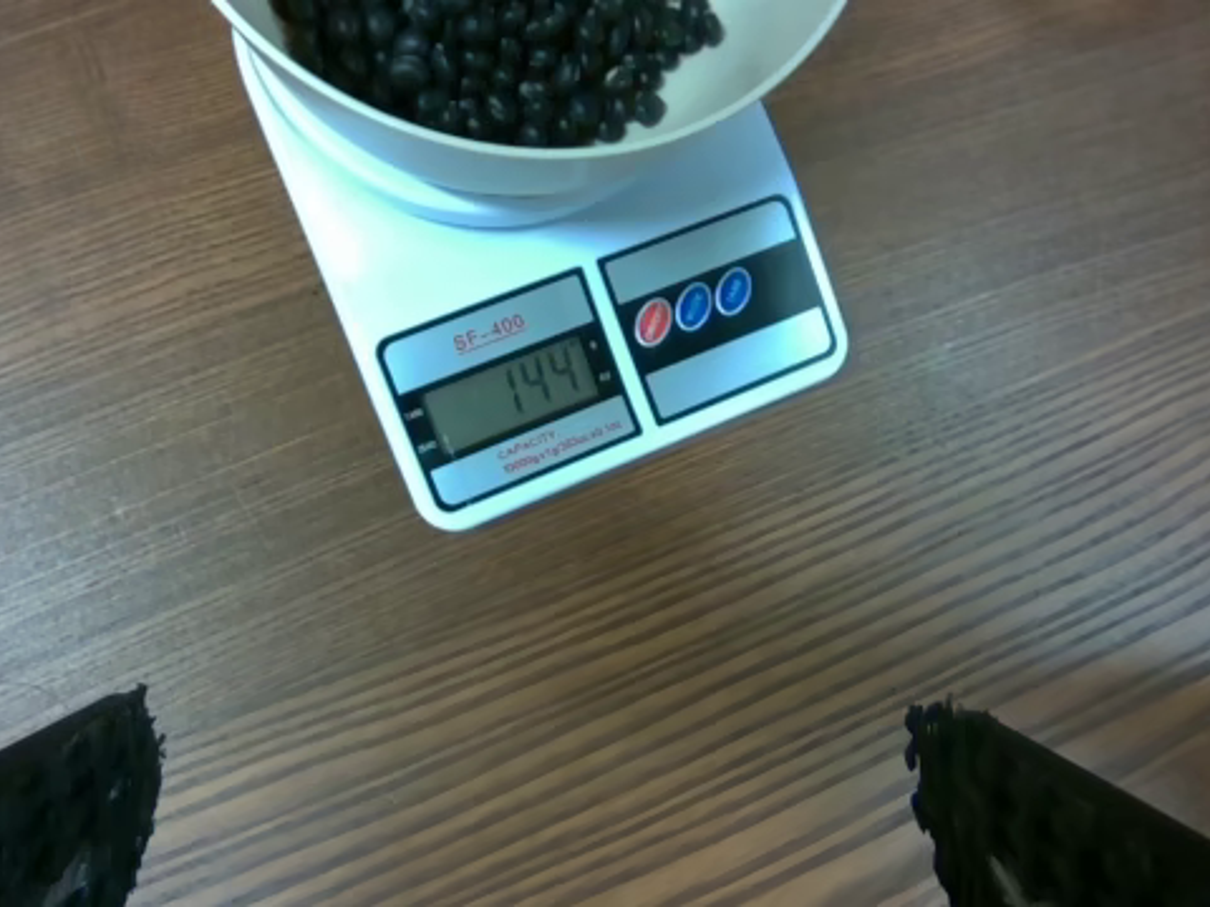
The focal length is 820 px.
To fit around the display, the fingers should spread 20 mm.
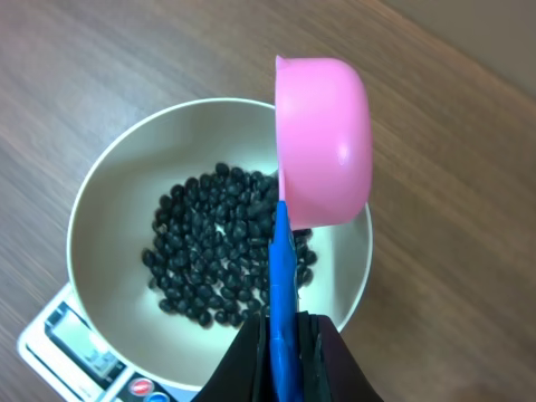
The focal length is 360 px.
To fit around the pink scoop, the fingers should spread 34 mm.
